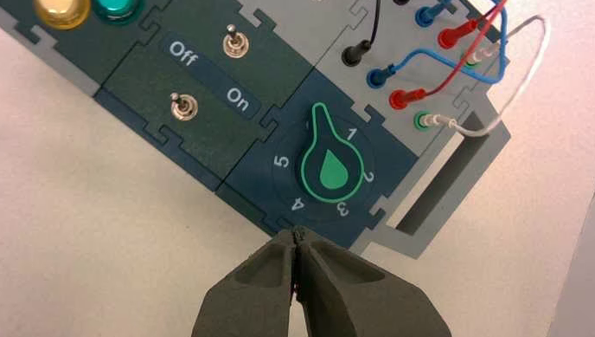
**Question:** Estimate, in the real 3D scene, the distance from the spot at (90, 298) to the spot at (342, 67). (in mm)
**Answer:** Best guess: 292 mm.

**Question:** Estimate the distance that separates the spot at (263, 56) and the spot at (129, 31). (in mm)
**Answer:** ~89 mm

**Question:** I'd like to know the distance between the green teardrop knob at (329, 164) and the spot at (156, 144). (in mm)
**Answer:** Close to 116 mm.

